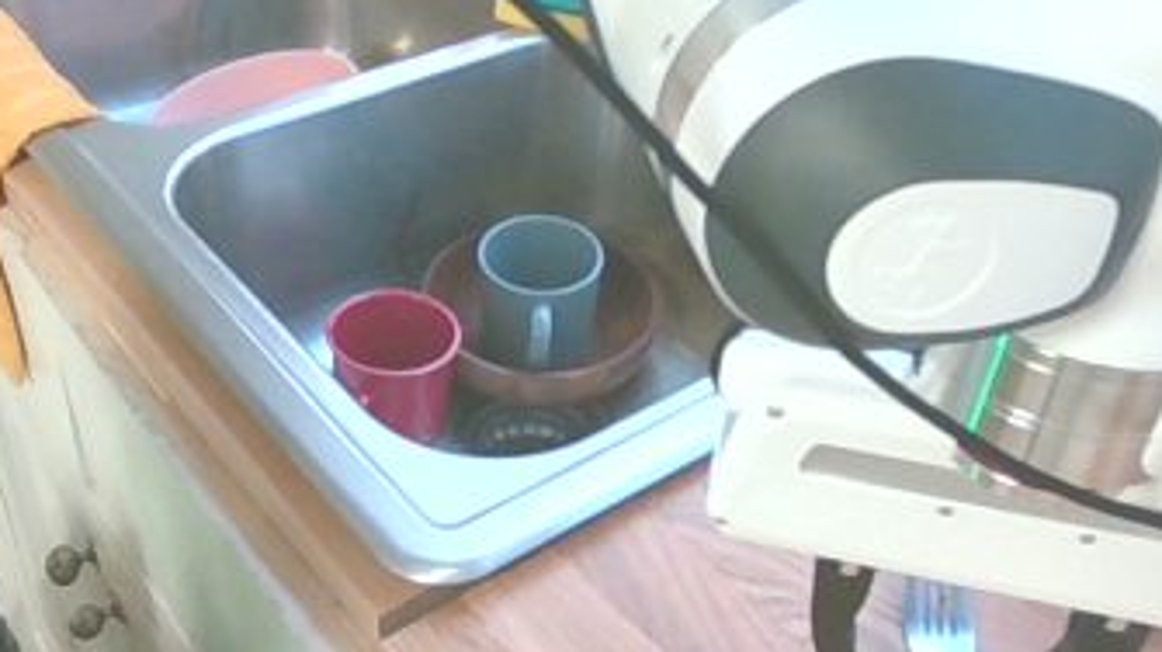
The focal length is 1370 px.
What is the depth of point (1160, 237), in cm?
34.3
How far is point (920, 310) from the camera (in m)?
0.330
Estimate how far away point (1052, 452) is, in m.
0.392
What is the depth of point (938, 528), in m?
0.454
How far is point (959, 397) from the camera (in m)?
0.406
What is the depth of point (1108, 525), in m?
0.435
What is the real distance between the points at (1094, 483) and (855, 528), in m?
0.088
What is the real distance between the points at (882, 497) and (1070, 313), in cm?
13.5
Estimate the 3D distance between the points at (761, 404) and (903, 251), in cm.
13.4
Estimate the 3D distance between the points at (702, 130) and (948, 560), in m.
0.210
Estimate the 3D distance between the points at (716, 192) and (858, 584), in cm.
22.3
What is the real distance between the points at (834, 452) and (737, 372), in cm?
4.1
